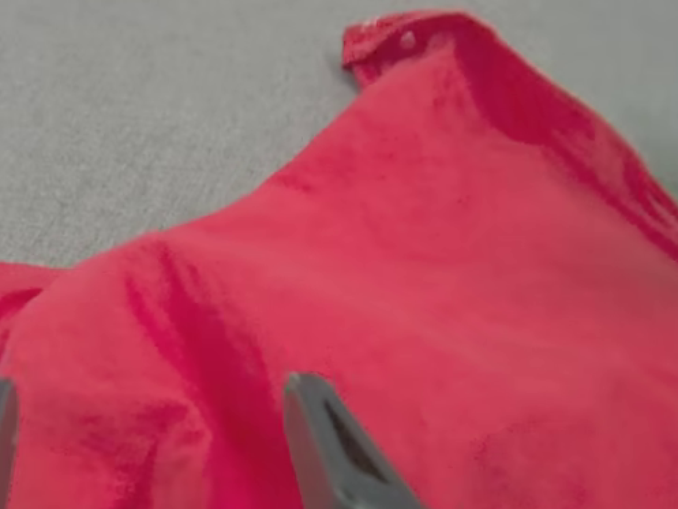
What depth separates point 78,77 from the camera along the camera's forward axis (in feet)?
1.041

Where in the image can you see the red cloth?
(484, 272)

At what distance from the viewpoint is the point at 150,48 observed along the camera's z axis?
337 millimetres

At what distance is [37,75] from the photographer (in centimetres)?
31.7

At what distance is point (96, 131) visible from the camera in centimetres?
29.0

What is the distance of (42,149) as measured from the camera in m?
0.280

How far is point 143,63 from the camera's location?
1.077 feet
